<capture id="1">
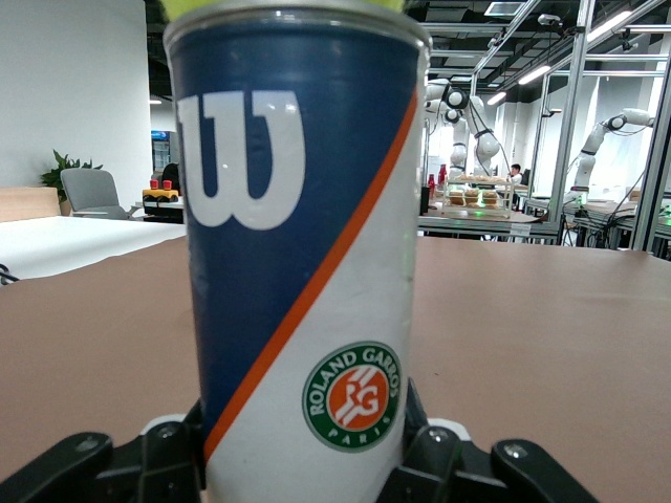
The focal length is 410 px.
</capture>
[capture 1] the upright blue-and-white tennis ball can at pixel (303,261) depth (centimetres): 9
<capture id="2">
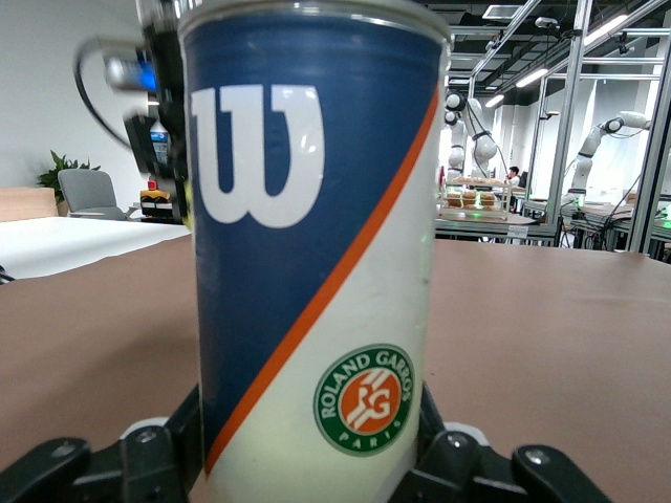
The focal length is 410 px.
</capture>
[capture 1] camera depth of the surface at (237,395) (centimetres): 10
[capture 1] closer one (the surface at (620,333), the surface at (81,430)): surface at (81,430)
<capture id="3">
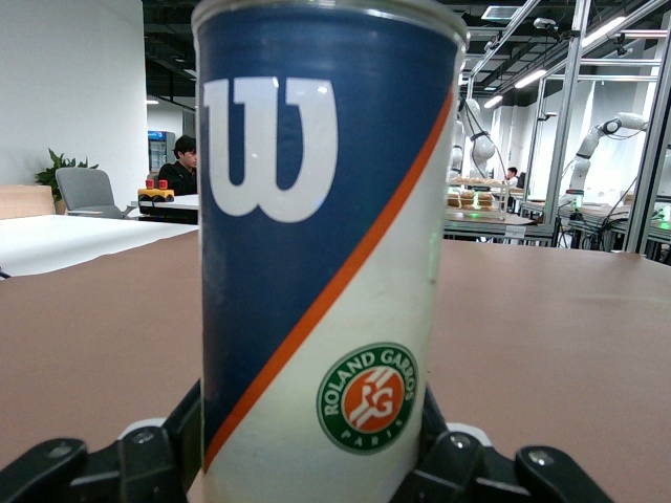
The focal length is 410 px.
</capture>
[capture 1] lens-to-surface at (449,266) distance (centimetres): 81
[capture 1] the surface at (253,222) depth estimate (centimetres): 9
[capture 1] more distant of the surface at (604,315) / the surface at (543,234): surface at (543,234)
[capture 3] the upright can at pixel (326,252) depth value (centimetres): 9
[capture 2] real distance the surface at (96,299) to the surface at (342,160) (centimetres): 54
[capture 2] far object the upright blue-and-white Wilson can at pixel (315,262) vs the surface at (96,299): surface at (96,299)
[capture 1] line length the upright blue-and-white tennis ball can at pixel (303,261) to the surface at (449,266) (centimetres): 75
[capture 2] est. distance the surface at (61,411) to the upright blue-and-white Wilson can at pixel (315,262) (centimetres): 29
